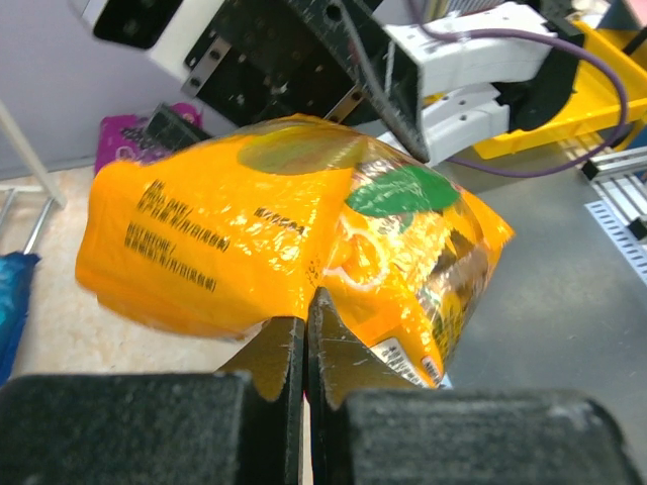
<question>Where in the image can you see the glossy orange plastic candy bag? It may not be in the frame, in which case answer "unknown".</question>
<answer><217, 244></answer>
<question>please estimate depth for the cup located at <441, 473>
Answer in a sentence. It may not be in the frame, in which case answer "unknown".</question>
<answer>unknown</answer>
